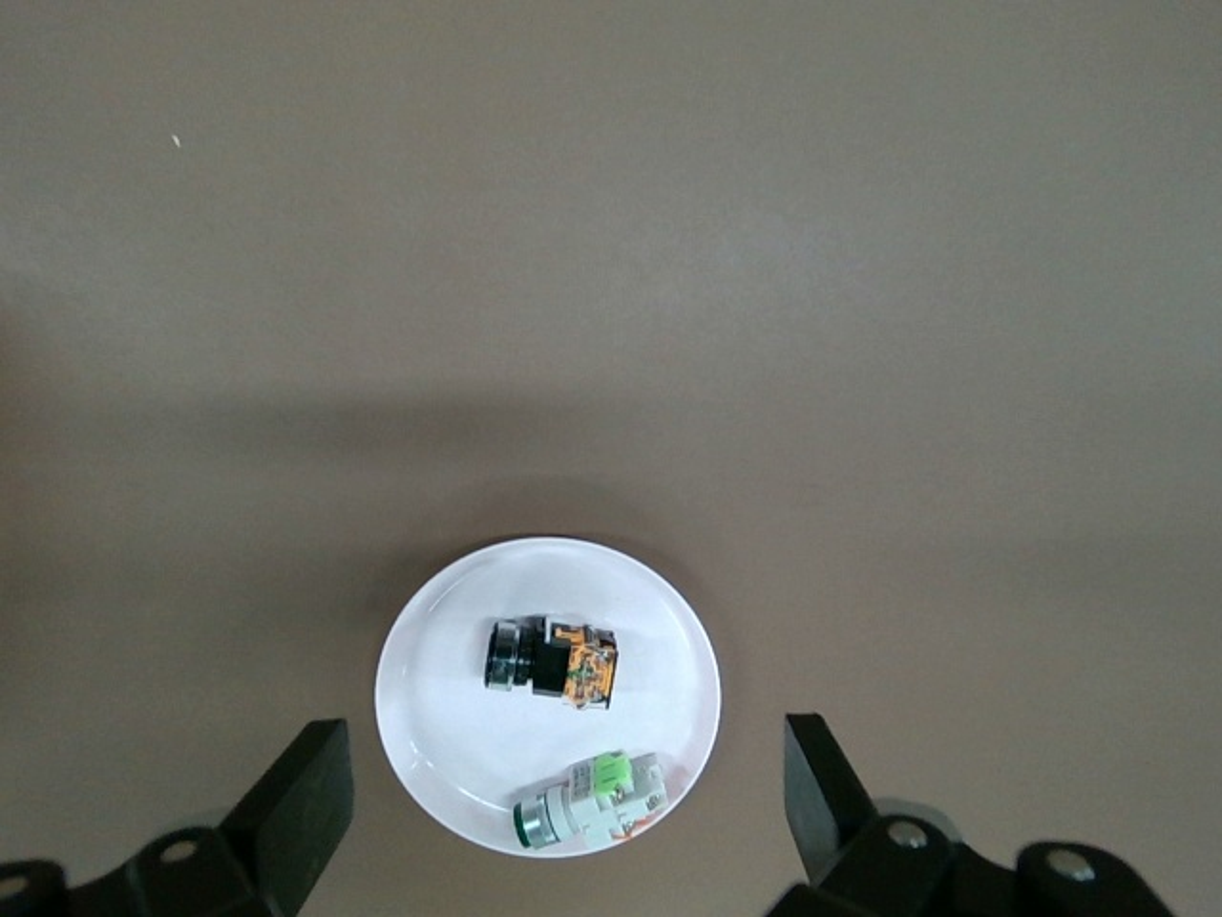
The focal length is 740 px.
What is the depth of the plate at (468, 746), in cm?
39.7
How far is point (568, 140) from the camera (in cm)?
36.4
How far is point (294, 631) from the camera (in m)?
0.401
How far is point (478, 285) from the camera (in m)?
0.375
